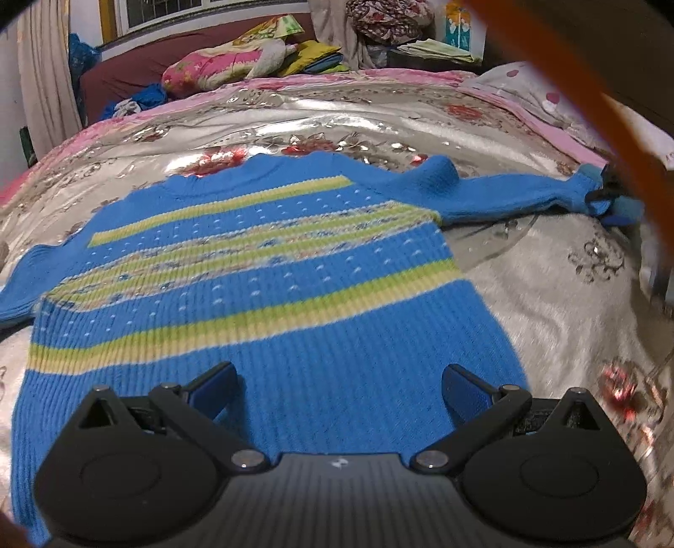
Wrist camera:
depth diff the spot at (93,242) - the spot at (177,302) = 6.0 centimetres
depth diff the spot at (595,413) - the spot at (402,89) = -61.6 centimetres
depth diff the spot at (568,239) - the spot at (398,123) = -22.3 centimetres
